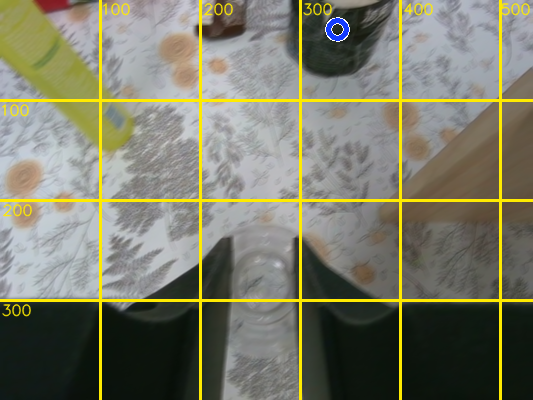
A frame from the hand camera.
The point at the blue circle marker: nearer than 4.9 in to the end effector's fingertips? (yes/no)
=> No
